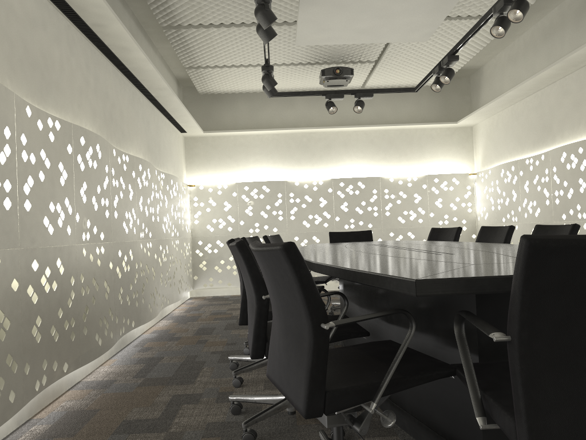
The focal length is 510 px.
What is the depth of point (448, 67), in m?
3.901
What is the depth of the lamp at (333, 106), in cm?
485.0
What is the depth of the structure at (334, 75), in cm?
518.4
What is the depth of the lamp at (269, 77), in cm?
397.1
